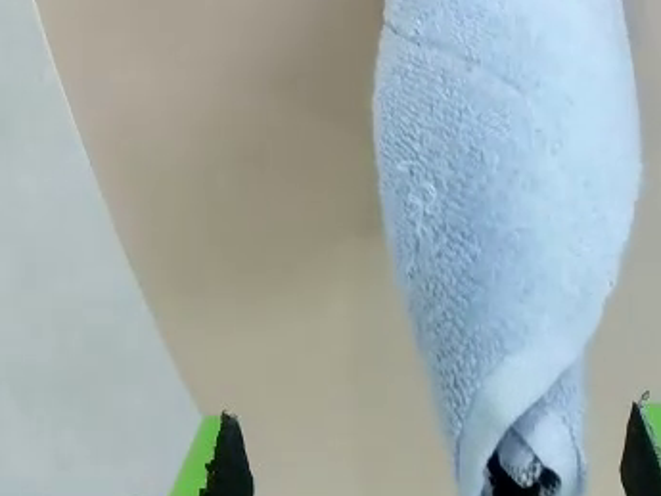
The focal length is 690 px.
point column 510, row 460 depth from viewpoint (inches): 4.7
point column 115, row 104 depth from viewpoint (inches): 11.5
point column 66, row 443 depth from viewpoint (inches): 57.7
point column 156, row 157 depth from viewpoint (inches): 11.8
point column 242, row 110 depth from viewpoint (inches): 11.3
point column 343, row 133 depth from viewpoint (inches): 11.3
